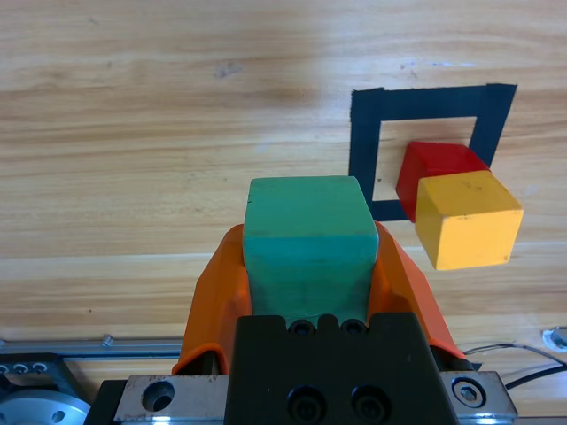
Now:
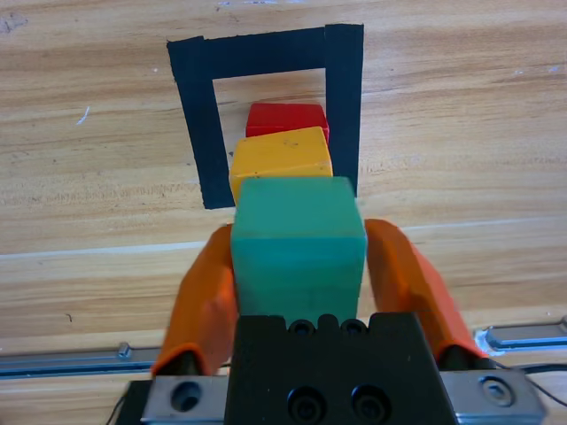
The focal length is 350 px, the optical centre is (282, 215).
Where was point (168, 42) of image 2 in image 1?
[354, 91]
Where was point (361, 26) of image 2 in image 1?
[515, 85]
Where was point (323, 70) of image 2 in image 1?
[475, 118]
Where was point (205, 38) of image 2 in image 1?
[385, 89]
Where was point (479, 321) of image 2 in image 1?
[547, 322]
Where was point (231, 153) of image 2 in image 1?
[379, 179]
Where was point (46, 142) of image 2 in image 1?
[224, 164]
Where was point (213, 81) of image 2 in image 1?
[382, 122]
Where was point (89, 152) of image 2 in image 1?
[258, 174]
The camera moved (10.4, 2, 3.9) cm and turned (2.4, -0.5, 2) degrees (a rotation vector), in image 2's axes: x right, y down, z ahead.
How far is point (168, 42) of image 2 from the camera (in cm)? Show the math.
In image 1: (354, 91)
Lens distortion: small
Corrected for the turn = (354, 91) rotated by (-2.4, 0.5, -2) degrees = (352, 105)
Parallax in x = 352 - 168 = 184 px
Pixels from centre = 352 - 282 = 70 px
Depth = (focal length · move right - pixels from centre · move ahead) / parallax = (350 · 10.4 - 70 · 3.9) / 184 = (3640 - 273) / 184 = 3367 / 184 = 18.3 cm
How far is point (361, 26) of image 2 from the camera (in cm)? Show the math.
In image 1: (515, 85)
Lens distortion: small
Corrected for the turn = (515, 85) rotated by (-2.4, 0.5, -2) degrees = (511, 93)
Parallax in x = 511 - 361 = 150 px
Pixels from centre = 511 - 282 = 229 px
Depth = (focal length · move right - pixels from centre · move ahead) / parallax = (350 · 10.4 - 229 · 3.9) / 150 = (3640 - 893.1) / 150 = 2746.9 / 150 = 18.3 cm
